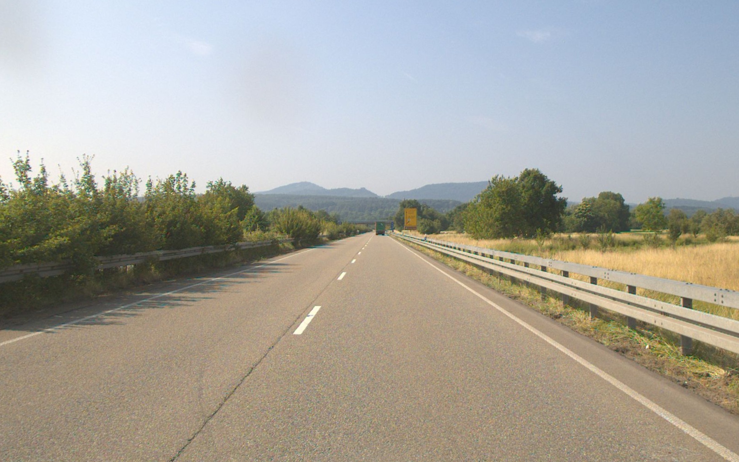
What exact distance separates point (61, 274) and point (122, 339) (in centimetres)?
671

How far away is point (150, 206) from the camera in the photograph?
21739mm

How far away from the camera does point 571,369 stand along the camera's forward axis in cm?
842

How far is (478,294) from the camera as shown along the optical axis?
18.1m

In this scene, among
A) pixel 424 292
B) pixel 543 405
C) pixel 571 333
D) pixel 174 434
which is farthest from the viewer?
pixel 424 292

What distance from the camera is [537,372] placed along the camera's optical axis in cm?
818

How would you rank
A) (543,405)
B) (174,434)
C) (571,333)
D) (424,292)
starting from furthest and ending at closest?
(424,292) > (571,333) > (543,405) > (174,434)

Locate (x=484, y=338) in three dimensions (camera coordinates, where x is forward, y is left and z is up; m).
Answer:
(10.75, -1.67, -1.48)

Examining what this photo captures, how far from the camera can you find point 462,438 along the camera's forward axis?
18.1ft

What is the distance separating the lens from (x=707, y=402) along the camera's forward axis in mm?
6734

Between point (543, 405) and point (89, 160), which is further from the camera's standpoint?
point (89, 160)

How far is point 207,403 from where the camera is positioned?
21.7 feet

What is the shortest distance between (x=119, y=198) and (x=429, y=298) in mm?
8025

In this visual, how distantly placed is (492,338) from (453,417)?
4640 mm

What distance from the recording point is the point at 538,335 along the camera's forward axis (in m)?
11.1

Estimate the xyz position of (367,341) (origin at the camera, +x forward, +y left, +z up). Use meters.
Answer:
(10.15, 0.03, -1.44)

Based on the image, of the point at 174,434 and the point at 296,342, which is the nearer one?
the point at 174,434

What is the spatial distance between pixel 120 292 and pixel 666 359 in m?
13.2

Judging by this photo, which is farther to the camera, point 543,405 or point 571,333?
point 571,333

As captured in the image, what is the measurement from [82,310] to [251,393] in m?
7.70

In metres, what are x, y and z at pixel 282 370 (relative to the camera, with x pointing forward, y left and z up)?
(8.06, 0.94, -1.43)

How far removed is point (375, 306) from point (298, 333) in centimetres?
417

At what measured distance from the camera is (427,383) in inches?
297
